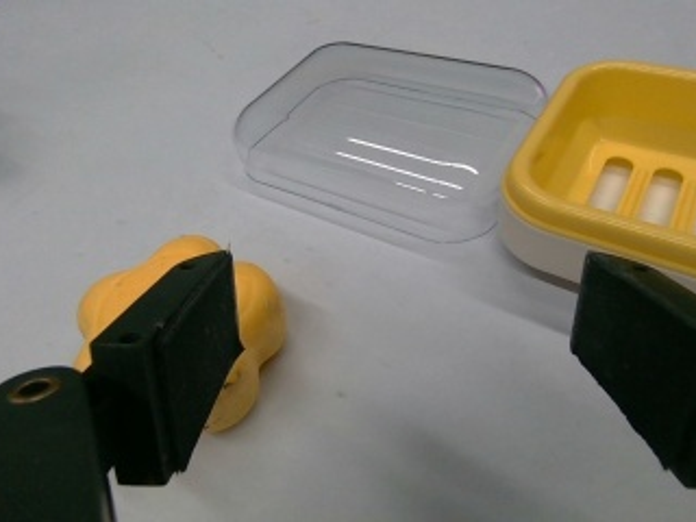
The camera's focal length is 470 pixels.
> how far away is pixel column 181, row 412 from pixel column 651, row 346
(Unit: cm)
Somewhere around 7.5 cm.
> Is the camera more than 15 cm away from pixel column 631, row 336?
No
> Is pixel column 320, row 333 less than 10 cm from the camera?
No
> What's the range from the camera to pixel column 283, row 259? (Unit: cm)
The depth is 19.2 cm.
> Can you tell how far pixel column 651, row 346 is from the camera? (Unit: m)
It's 0.075 m away.
